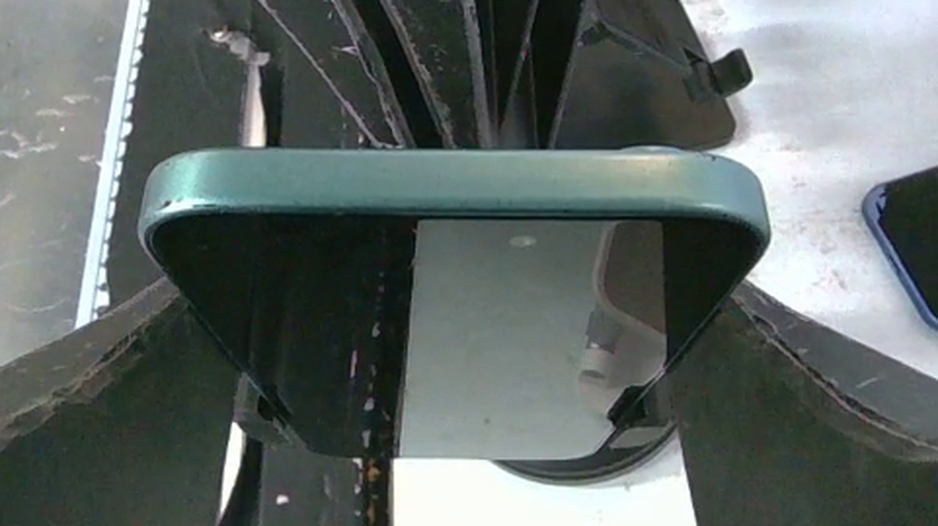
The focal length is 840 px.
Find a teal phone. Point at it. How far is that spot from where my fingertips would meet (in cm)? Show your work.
Where the fingertips would meet: pixel (453, 262), depth ≈ 14.9 cm
Teal phone: pixel (453, 297), depth ≈ 10.7 cm
Forward = object depth - fingertip depth = 10.7 - 14.9 = -4.2 cm
Right of the fingertips ≈ 0.0 cm
Down from the fingertips ≈ -0.1 cm
Total distance = √(forward² + right² + down²) = √((-4.2)² + 0.0² + (-0.1)²) = 4.2 cm
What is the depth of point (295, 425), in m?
0.162
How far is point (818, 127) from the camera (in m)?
0.400
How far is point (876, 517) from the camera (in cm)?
7.0
